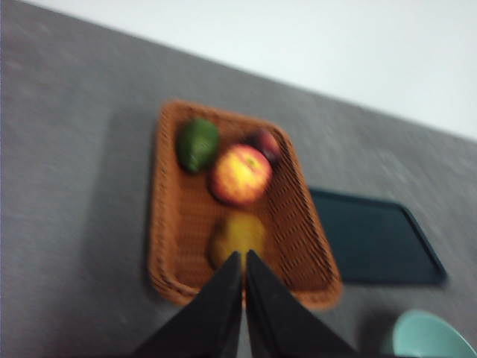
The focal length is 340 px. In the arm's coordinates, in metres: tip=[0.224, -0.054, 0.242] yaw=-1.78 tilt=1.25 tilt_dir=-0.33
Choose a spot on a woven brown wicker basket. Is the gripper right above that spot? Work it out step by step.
Woven brown wicker basket: at (168, 224)
Spot straight below the gripper: below the image
Error right in the image ≈ -0.020 m
Error up in the image ≈ 0.147 m
Image right, in the arm's axes = (cos(yaw), sin(yaw)) = (cos(-1.78), sin(-1.78)) = (-0.208, -0.978)
Image up, in the arm's axes = (-sin(yaw), cos(yaw)) = (0.978, -0.208)
Move = error right × image right + error up × image up = -0.020 × (-0.208, -0.978) + 0.147 × (0.978, -0.208) = (0.148, -0.011) m
Target = tip + move = (0.224, -0.054) + (0.148, -0.011) = (0.372, -0.065) m
Distance to move = √(0.148² + (-0.011)²) = 0.148 m
Lined up (within 0.02 m)? 0.148 ≥ 0.02, so no
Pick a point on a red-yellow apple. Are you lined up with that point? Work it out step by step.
Red-yellow apple: at (240, 174)
Spot straight below the gripper: below the image
Error right in the image ≈ 0.047 m
Error up in the image ≈ 0.229 m
Image right, in the arm's axes = (cos(yaw), sin(yaw)) = (cos(-1.78), sin(-1.78)) = (-0.208, -0.978)
Image up, in the arm's axes = (-sin(yaw), cos(yaw)) = (0.978, -0.208)
Move = error right × image right + error up × image up = 0.047 × (-0.208, -0.978) + 0.229 × (0.978, -0.208) = (0.214, -0.094) m
Target = tip + move = (0.224, -0.054) + (0.214, -0.094) = (0.438, -0.148) m
Distance to move = √(0.214² + (-0.094)²) = 0.234 m
Lined up (within 0.02 m)? 0.234 ≥ 0.02, so no
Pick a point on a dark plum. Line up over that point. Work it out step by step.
Dark plum: at (264, 142)
Spot straight below the gripper: below the image
Error right in the image ≈ 0.079 m
Error up in the image ≈ 0.307 m
Image right, in the arm's axes = (cos(yaw), sin(yaw)) = (cos(-1.78), sin(-1.78)) = (-0.208, -0.978)
Image up, in the arm's axes = (-sin(yaw), cos(yaw)) = (0.978, -0.208)
Move = error right × image right + error up × image up = 0.079 × (-0.208, -0.978) + 0.307 × (0.978, -0.208) = (0.284, -0.141) m
Target = tip + move = (0.224, -0.054) + (0.284, -0.141) = (0.508, -0.195) m
Distance to move = √(0.284² + (-0.141)²) = 0.317 m
Already lined up (within 0.02 m)? 0.317 ≥ 0.02, so no
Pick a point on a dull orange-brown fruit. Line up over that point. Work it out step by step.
Dull orange-brown fruit: at (237, 233)
Spot straight below the gripper: below the image
Error right in the image ≈ 0.050 m
Error up in the image ≈ 0.156 m
Image right, in the arm's axes = (cos(yaw), sin(yaw)) = (cos(-1.78), sin(-1.78)) = (-0.208, -0.978)
Image up, in the arm's axes = (-sin(yaw), cos(yaw)) = (0.978, -0.208)
Move = error right × image right + error up × image up = 0.050 × (-0.208, -0.978) + 0.156 × (0.978, -0.208) = (0.142, -0.081) m
Target = tip + move = (0.224, -0.054) + (0.142, -0.081) = (0.366, -0.135) m
Distance to move = √(0.142² + (-0.081)²) = 0.163 m
Already lined up (within 0.02 m)? 0.163 ≥ 0.02, so no
